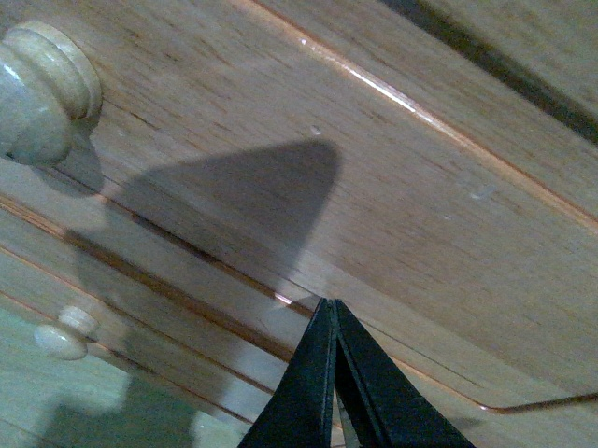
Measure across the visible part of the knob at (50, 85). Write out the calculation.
Real size: about 2.4 cm
Endpoints: (50, 26), (50, 164)
Size in the image = 164 - 26 = 138 px
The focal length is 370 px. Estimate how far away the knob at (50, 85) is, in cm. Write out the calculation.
Depth = focal length * real size / size in the image = 370 * 2.4 / 138 = 6.4 cm
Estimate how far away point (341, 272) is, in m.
0.093
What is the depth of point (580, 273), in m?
0.072
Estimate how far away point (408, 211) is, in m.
0.073
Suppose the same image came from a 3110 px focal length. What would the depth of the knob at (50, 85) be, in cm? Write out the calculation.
Depth = focal length * real size / size in the image = 3110 * 2.4 / 138 = 54.1 cm
